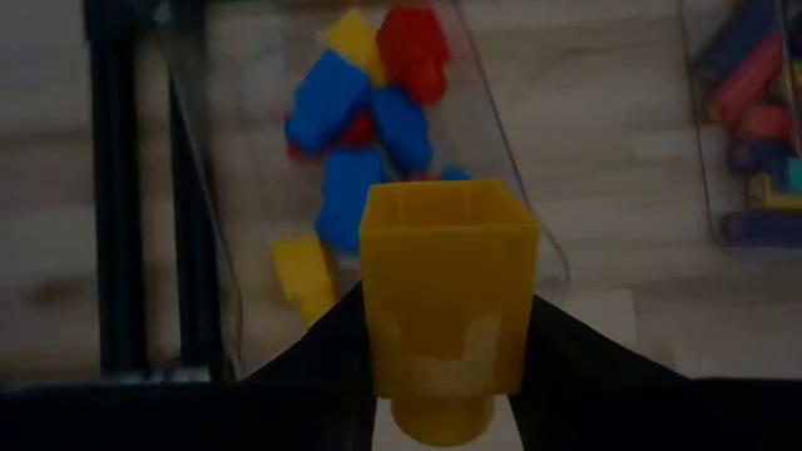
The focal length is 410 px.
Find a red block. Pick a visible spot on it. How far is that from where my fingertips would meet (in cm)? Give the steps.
Where the fingertips would meet: pixel (441, 300), depth ≈ 11.0 cm
Red block: pixel (736, 94), depth ≈ 29.5 cm
Forward = object depth − fingertip depth = 29.5 − 11.0 = 18.5 cm
Right of the fingertips ≈ 23.4 cm
Down from the fingertips ≈ -11.8 cm
Straight-line distance = √(forward² + right² + down²) = √(18.5² + 23.4² + (-11.8)²) = 32.1 cm
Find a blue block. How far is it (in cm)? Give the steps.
Pixel: (399, 118)
Edge pixels: (388, 86), (417, 171)
Size in the image = √((417 − 388)² + (171 − 86)²) = 90 px
Actual size ≈ 6.0 cm
Distance = focal length × actual size ÷ size in the image = 410 × 6.0 ÷ 90 = 27.3 cm
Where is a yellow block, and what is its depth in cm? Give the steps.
Pixel: (305, 271)
Edge pixels: (281, 286), (332, 272)
Size in the image = √((332 − 281)² + (286 − 272)²) = 53 px
Actual size ≈ 3.7 cm
Distance = focal length × actual size ÷ size in the image = 410 × 3.7 ÷ 53 = 28.6 cm
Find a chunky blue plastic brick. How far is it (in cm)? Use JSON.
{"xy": [355, 167], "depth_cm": 26.3}
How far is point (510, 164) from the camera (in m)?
0.311
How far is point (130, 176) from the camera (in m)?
0.288
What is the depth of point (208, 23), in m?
0.312
